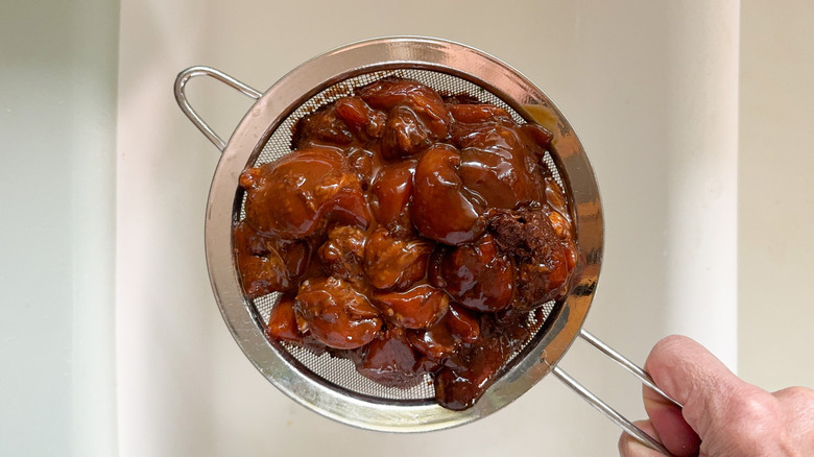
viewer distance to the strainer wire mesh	26 cm
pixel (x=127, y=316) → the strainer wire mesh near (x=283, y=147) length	13 cm
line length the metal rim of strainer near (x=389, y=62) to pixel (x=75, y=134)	15 cm
